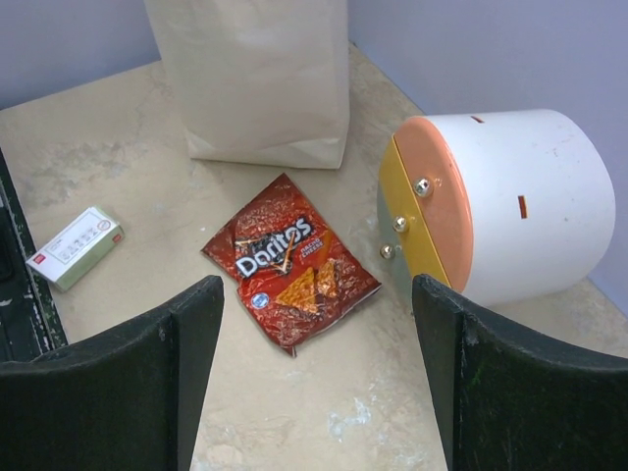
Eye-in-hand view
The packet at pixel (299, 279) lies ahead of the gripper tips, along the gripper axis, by 22 cm.
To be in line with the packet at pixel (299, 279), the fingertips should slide 3 cm to the left.
